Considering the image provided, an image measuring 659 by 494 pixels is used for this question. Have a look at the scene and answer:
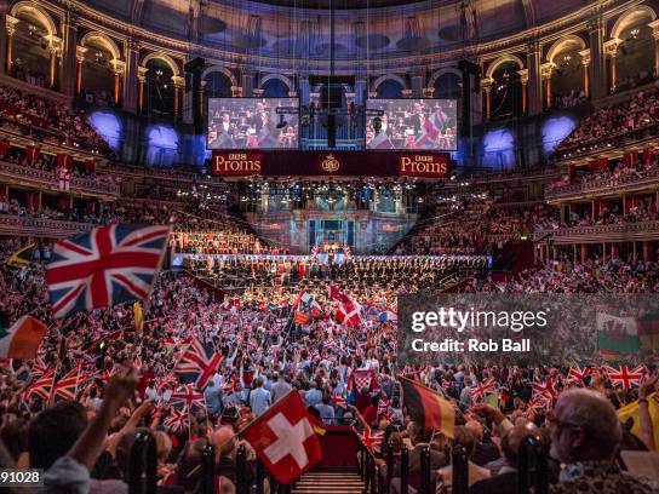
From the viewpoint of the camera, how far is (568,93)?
44588mm

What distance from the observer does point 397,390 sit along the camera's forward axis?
12.7 m

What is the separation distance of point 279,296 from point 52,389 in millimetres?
23796

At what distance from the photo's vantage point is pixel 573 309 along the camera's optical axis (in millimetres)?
15011

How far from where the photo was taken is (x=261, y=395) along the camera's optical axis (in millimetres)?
10502

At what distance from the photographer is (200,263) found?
3611 cm

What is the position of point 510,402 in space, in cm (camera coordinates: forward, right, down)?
(1125, 349, 300)

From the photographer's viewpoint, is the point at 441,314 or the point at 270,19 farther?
the point at 270,19

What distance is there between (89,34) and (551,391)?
144 ft

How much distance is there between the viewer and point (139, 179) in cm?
4484

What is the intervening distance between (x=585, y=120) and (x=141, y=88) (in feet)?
111

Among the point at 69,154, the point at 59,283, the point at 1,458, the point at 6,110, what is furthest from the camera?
the point at 69,154

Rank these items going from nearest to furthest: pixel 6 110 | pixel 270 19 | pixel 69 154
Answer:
pixel 6 110, pixel 69 154, pixel 270 19

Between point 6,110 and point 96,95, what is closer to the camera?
point 6,110

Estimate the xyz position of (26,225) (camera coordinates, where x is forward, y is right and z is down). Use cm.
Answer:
(3164, -1641, -115)

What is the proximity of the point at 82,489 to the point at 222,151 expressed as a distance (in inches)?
1298

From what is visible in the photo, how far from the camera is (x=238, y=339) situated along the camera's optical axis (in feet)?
58.9

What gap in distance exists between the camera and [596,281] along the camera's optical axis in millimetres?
25585

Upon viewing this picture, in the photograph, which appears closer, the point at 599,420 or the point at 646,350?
the point at 599,420

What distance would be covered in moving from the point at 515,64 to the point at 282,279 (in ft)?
89.9

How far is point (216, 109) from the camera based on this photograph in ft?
118

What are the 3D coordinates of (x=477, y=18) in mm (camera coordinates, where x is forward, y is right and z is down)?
(47726, 12118, -18647)

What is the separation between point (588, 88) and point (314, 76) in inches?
781
